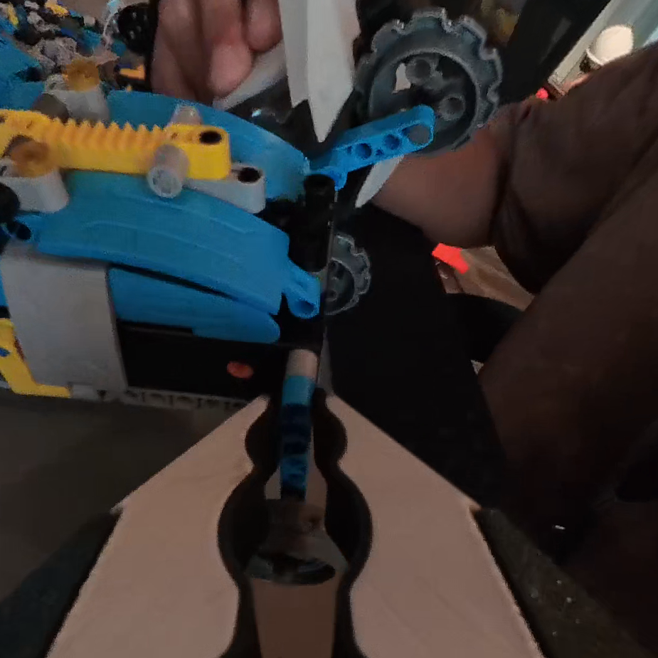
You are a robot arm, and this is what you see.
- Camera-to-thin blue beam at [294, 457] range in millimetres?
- The range from the camera to the thin blue beam at [294, 457] is 132 mm.
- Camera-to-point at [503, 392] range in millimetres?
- The range from the camera to the point at [503, 392] is 380 mm.
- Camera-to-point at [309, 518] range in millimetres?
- The range from the camera to the point at [309, 518] is 132 mm.
